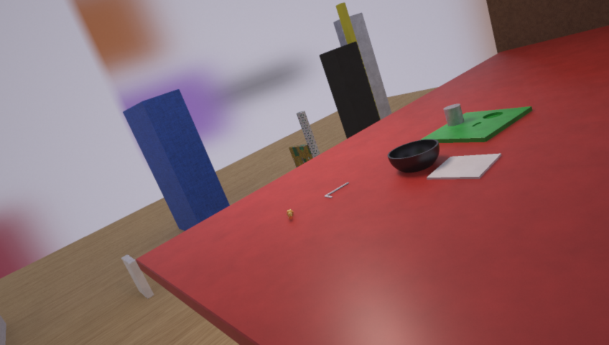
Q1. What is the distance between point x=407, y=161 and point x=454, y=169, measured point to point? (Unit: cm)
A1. 8.6 cm

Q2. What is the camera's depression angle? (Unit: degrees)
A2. 15 deg

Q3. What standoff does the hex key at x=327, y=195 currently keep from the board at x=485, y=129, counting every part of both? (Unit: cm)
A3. 21.7 cm

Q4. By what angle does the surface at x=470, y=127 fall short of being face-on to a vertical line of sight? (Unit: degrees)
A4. 1 deg

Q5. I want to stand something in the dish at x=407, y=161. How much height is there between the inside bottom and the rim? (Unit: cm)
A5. 3.2 cm

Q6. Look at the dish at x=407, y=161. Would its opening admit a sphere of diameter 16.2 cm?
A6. No

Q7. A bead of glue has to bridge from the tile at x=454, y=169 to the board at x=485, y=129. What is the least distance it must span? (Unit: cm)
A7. 7.5 cm

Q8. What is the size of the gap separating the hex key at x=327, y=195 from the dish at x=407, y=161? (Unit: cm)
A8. 9.6 cm

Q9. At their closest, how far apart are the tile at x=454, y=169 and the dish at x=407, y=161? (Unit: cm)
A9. 1.6 cm

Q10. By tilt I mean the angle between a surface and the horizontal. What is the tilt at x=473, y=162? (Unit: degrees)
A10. 0 deg

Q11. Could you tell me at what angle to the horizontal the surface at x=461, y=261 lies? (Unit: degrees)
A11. 0 deg

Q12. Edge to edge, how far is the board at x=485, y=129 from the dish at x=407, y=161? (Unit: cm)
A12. 7.2 cm

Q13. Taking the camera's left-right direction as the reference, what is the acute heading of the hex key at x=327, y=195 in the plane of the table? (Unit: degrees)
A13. 33 deg

